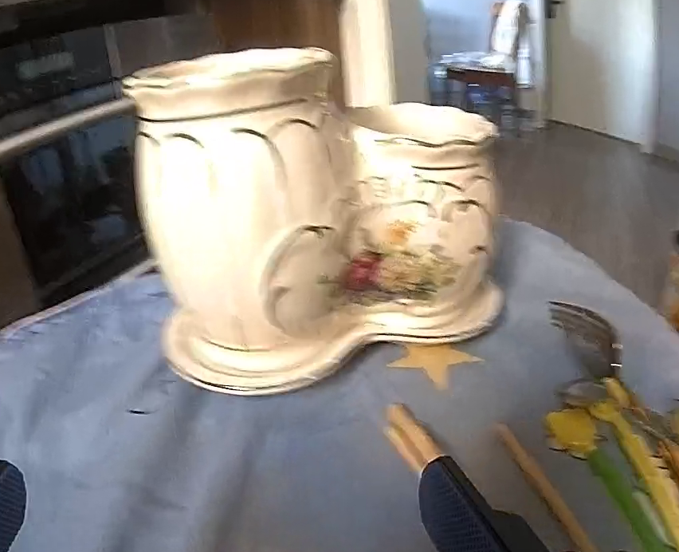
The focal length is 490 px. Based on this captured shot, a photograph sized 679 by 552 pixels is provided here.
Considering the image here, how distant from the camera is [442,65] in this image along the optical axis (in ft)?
10.04

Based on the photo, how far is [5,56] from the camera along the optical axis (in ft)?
1.28

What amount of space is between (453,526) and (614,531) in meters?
0.12

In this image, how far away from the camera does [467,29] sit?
3.14 metres

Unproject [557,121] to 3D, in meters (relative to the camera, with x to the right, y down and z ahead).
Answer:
(1.712, -1.179, 3.367)

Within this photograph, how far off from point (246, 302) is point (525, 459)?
139mm

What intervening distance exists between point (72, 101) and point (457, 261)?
1.575ft

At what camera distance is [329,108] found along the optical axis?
0.19m

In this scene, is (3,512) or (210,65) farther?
(210,65)

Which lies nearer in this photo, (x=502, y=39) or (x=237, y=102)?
(x=237, y=102)

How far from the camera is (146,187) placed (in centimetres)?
18.5

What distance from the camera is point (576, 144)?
2.87 m

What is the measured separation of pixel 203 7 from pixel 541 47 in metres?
3.06

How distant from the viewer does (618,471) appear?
0.19 meters

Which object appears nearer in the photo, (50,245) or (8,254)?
(8,254)

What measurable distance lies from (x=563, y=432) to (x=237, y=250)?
0.17m

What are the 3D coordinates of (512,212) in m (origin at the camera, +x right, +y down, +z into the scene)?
(0.673, -0.250, 1.805)

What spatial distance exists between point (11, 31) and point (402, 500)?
587 millimetres

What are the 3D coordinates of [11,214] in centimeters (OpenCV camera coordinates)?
(-34.5, -7.7, 44.0)

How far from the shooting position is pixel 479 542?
8.4 cm

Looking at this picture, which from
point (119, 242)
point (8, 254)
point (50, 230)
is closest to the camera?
point (8, 254)

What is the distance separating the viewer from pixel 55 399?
20.9cm

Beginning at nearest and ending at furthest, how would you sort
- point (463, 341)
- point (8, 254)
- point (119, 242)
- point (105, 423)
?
point (105, 423) → point (463, 341) → point (8, 254) → point (119, 242)
